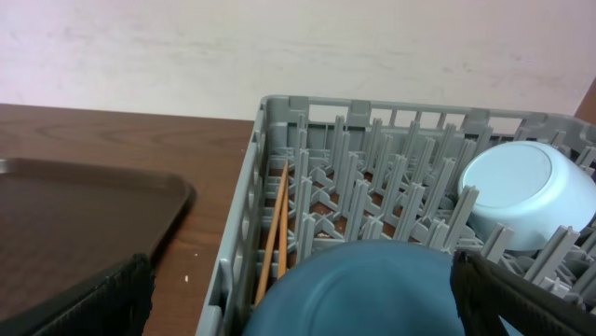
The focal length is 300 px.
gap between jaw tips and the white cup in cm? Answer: 28.5
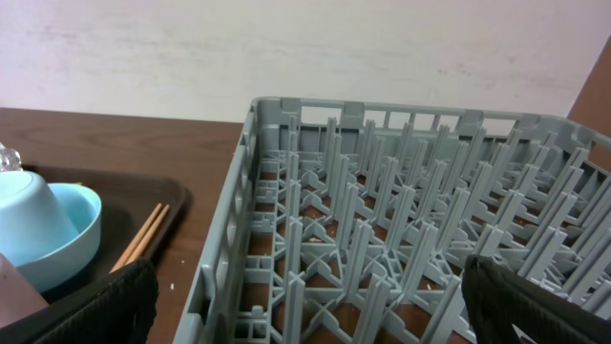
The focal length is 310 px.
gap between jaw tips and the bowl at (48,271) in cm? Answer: 26.9
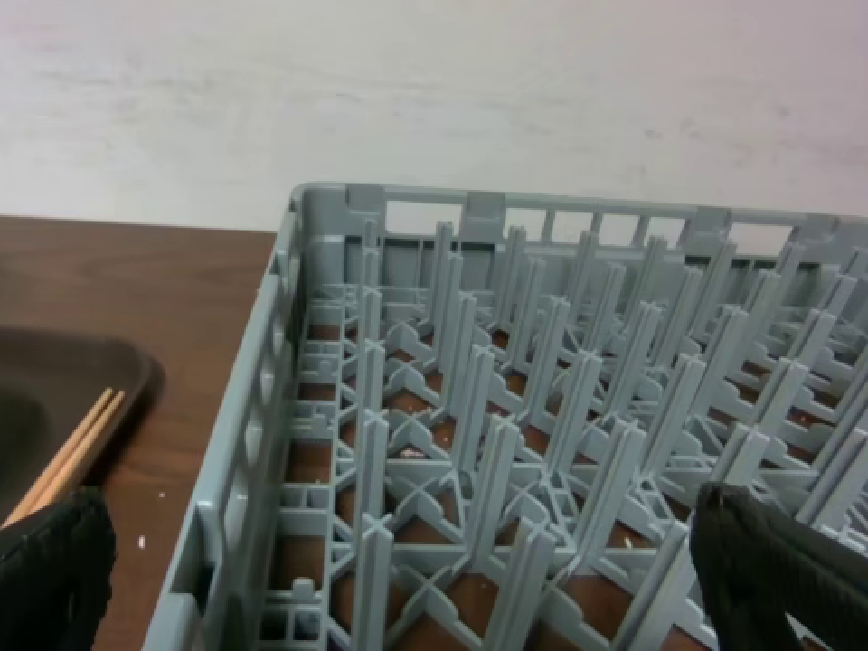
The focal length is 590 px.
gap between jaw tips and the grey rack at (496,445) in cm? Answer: 16.4
